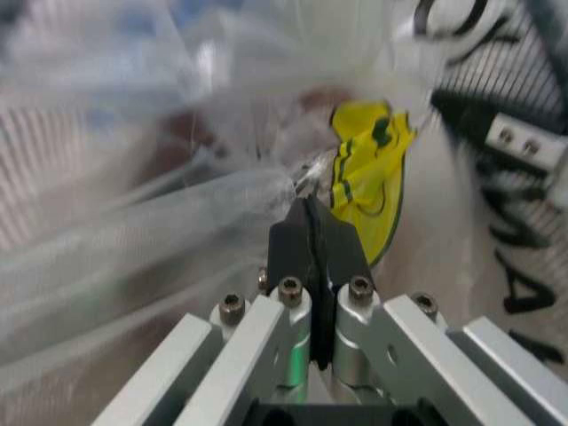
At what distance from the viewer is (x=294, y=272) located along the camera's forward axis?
0.093 metres

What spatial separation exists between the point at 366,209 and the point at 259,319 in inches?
3.72

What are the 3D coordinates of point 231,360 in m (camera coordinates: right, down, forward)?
(-0.011, 0.024, 0.063)

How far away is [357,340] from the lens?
0.085 m

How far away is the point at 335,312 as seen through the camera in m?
0.090

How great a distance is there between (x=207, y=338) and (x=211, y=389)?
0.016m

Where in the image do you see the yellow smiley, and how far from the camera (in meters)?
(366, 169), 0.148 meters

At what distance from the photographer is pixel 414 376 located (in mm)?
67

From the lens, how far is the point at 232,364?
2.46 inches

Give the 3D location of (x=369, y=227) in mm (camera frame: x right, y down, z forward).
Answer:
(47, 5, 154)

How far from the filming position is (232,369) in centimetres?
6.1

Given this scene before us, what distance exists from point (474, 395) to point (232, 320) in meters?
0.059

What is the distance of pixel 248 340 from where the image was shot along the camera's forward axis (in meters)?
0.067

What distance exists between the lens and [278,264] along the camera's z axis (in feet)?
0.313
